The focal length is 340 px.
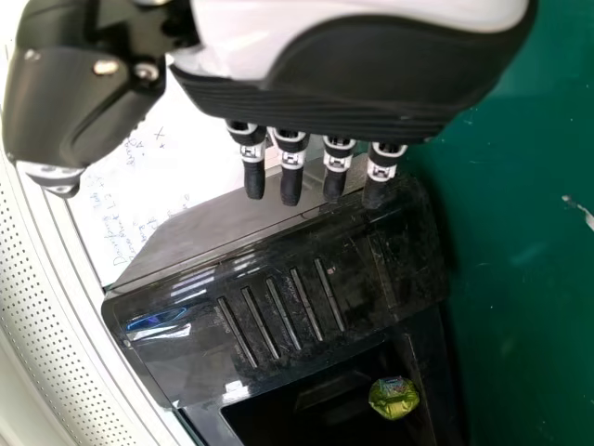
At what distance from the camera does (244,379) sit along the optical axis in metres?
0.217

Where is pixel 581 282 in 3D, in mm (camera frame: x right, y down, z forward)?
(143, 43, 140)

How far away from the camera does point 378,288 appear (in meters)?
0.237

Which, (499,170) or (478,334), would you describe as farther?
(478,334)

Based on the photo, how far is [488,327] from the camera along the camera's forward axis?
0.767ft

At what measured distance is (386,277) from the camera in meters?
0.238

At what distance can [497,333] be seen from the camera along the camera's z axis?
22.4cm

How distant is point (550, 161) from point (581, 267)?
0.190ft

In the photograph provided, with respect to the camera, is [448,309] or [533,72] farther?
[448,309]

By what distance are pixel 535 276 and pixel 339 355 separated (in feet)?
0.473

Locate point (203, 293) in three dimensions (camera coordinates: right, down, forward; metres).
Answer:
(-0.070, 0.061, 0.213)

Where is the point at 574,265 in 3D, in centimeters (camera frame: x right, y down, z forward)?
(13.9, 3.4, 14.3)

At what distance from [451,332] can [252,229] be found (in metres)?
0.208

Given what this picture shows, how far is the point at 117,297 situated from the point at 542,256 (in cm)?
27.2

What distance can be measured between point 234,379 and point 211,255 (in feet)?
0.294

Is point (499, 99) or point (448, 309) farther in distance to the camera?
point (448, 309)

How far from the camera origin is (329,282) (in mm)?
230

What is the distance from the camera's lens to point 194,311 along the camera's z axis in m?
0.211

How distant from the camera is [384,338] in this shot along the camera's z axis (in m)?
0.242

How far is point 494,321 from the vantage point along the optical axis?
22.6cm

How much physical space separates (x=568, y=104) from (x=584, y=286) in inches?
3.72
